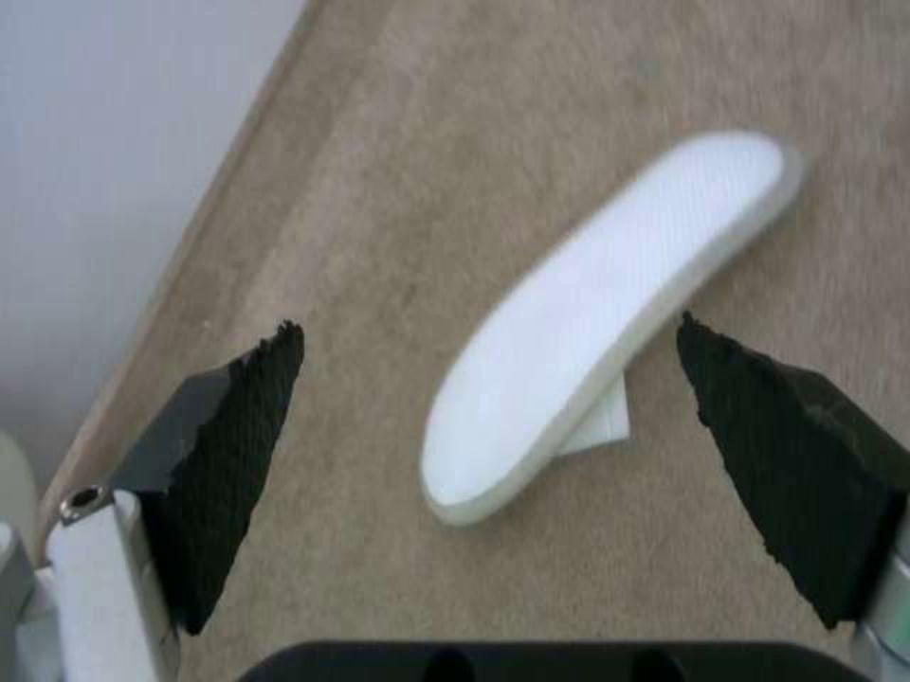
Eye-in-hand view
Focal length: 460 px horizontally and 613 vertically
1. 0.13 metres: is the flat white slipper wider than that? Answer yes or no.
No.
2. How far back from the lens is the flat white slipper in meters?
0.252 metres.
